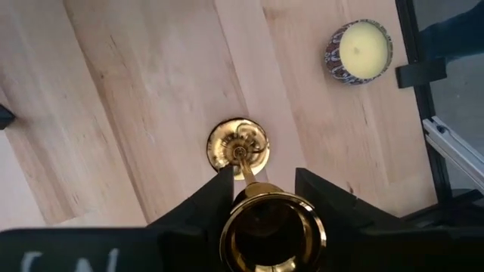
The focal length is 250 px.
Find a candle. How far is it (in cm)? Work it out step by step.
Position in the image: (358, 50)
Endpoints: (331, 71), (387, 34)
Apparent size = sqrt((387 - 331)^2 + (71 - 34)^2) = 67 px
True size: about 6.5 cm
Depth = focal length * true size / apparent size = 250 * 6.5 / 67 = 24.3 cm
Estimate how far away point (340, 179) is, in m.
0.286
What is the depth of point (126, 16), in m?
0.239
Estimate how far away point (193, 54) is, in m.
0.251
